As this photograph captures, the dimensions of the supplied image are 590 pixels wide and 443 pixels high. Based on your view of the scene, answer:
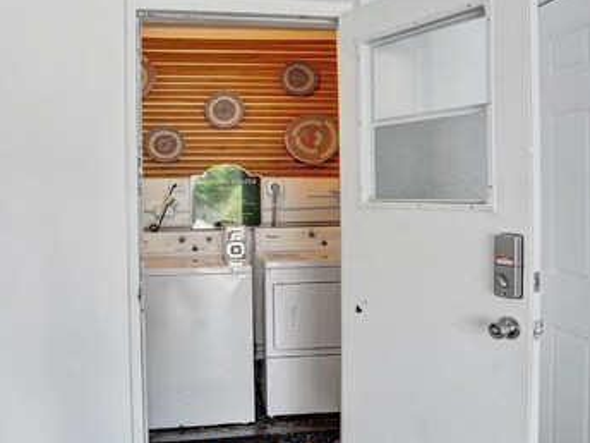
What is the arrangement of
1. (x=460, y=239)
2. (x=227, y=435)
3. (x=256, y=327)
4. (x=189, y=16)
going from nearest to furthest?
(x=460, y=239)
(x=189, y=16)
(x=227, y=435)
(x=256, y=327)

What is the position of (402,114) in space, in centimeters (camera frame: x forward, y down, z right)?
(182, -40, 39)

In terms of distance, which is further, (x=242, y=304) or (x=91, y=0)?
(x=242, y=304)

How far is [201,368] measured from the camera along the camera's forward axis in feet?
9.08

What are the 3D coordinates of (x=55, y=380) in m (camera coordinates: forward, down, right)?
(1.84, 0.60, -0.92)

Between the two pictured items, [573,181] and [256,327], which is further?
[256,327]

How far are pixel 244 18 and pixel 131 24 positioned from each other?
462mm

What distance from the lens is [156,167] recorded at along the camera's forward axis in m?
3.54

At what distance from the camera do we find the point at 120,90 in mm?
1818

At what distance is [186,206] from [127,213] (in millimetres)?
1461

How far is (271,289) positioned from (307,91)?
161cm

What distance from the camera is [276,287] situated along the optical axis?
2887mm

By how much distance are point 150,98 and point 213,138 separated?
0.55m

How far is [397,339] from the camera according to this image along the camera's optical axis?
1835 millimetres

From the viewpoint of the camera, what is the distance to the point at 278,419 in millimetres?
2914

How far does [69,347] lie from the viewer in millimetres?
1845

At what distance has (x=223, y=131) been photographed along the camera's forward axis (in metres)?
3.61

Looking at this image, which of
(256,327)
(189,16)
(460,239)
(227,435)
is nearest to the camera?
(460,239)

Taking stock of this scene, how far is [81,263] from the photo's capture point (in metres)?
1.83

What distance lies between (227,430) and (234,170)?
1661 mm

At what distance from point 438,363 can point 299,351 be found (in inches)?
51.9

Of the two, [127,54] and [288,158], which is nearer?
[127,54]

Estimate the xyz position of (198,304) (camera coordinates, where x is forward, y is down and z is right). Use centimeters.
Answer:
(276, 46, -55)
